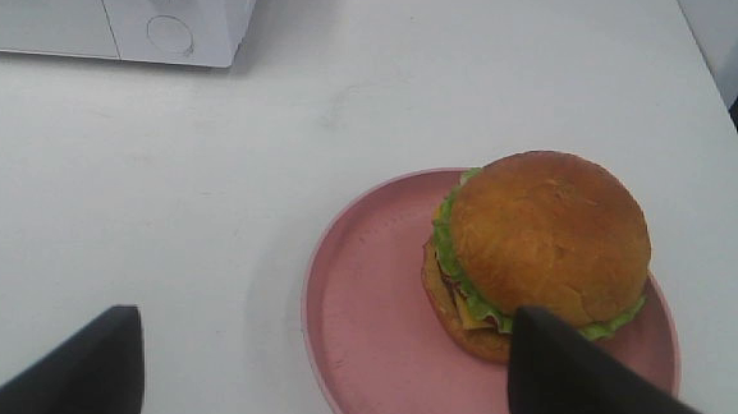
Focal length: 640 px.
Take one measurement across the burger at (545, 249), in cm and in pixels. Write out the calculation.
Physical size: about 12.3 cm
Edge pixels: (424, 280), (646, 225)
Size in the image = sqrt((646 - 424)^2 + (280 - 225)^2) = 229 px
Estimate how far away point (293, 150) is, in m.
0.486
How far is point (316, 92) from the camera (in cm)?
52.9
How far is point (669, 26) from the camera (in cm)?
59.6
